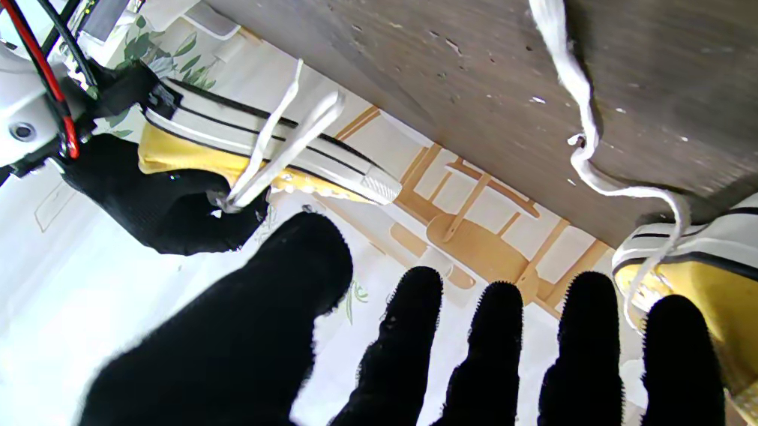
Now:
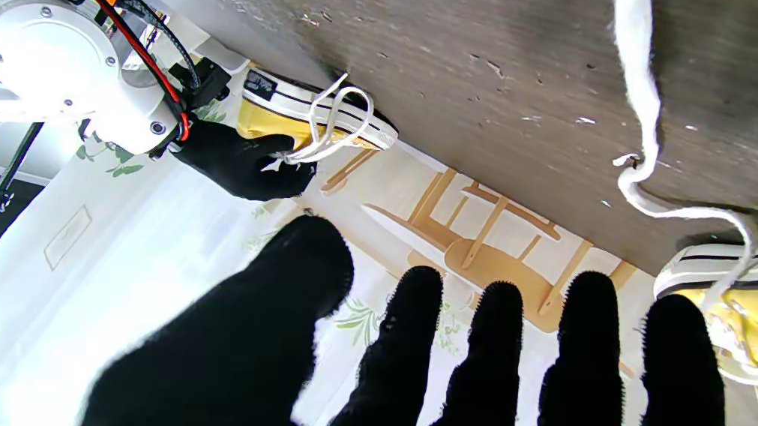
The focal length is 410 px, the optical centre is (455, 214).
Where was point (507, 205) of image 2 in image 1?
[489, 181]
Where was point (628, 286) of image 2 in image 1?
[598, 263]
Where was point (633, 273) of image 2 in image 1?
[605, 252]
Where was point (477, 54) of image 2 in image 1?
[436, 32]
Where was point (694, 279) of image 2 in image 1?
[639, 255]
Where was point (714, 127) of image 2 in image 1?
[638, 111]
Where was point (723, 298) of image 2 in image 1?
[655, 271]
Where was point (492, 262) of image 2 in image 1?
[472, 238]
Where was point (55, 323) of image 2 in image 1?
[47, 284]
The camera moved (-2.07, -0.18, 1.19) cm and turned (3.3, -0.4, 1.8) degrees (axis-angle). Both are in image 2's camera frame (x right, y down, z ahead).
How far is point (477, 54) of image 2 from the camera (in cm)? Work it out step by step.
Same point in image 1: (436, 32)
Lens distortion: small
Without the rotation = (436, 32) rotated by (-3.3, 0.4, -1.8) degrees = (434, 60)
Shift in x = 434 - 477 = -43 px
Pixels from centre = 434 - 455 = -21 px
Depth = (focal length * move right - pixels from centre * move ahead) / shift = (410 * (-2.07) - (-21) * 1.19) / (-43) = (-848.7 - (-24.99)) / (-43) = -823.71 / (-43) = 19.2 cm
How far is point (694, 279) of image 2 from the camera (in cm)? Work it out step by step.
Same point in image 1: (639, 255)
Lens distortion: small
Without the rotation = (639, 255) rotated by (-3.3, 0.4, -1.8) degrees = (645, 273)
Shift in x = 645 - 694 = -49 px
Pixels from centre = 645 - 455 = 190 px
Depth = (focal length * move right - pixels from centre * move ahead) / shift = (410 * (-2.07) - 190 * 1.19) / (-49) = (-848.7 - 226.1) / (-49) = -1074.8 / (-49) = 21.9 cm
